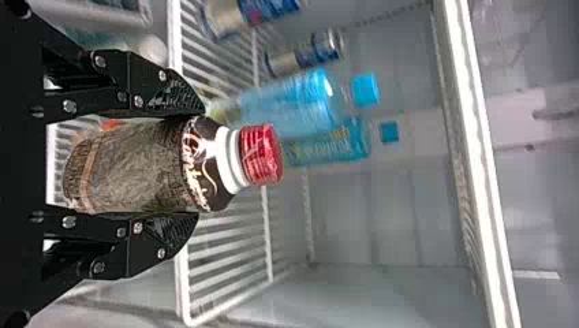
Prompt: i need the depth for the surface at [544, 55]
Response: 45.6 centimeters.

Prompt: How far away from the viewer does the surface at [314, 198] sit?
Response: 61.4 centimeters.

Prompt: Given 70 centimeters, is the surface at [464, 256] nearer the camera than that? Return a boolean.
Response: True

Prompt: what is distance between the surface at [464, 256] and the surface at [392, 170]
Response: 18.5 centimeters.

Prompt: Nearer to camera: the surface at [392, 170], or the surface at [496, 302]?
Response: The surface at [496, 302].

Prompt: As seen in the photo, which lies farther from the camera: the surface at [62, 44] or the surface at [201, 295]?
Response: The surface at [201, 295].

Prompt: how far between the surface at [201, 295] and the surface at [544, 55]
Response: 60.2 centimeters.

